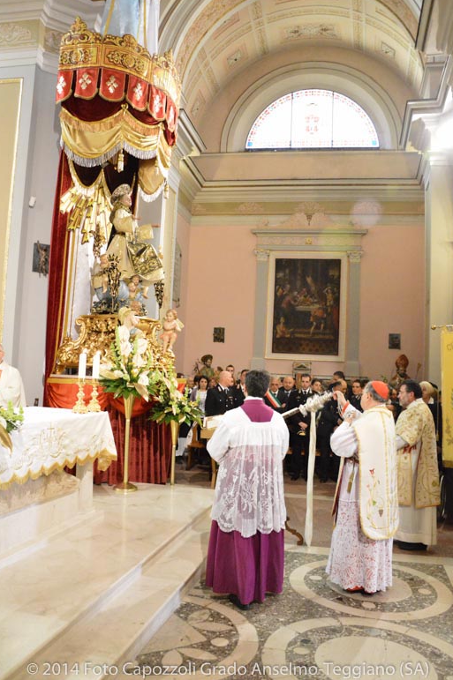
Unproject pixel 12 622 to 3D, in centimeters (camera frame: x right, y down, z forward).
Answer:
(-105, 139, 284)

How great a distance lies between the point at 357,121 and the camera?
14126mm

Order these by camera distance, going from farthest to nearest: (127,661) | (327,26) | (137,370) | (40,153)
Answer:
(327,26) > (40,153) > (137,370) > (127,661)

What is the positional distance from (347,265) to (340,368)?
2.43 m

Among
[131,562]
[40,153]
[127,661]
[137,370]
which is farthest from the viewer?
[40,153]

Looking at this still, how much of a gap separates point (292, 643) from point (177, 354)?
10.4 m

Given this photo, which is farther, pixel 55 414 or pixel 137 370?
pixel 137 370

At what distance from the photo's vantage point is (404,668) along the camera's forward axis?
9.92ft

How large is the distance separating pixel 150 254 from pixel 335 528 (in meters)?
4.22

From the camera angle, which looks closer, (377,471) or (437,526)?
(377,471)

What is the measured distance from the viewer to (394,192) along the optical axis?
43.8 ft

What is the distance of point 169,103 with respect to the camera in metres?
6.80

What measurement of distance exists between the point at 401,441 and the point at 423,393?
3.49ft

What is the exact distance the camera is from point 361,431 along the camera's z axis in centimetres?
408

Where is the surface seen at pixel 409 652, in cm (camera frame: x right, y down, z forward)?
(102, 174, 320)

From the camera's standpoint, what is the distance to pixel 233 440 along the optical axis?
3.73 meters

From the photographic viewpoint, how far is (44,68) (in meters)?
7.72

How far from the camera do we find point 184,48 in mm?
11323

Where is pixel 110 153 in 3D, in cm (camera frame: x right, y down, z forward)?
(-132, -212, 659)

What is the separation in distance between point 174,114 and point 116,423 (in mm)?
3739

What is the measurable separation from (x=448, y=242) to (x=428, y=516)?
656cm

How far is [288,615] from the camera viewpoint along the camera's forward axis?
12.0 feet

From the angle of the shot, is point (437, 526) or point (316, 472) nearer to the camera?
point (437, 526)
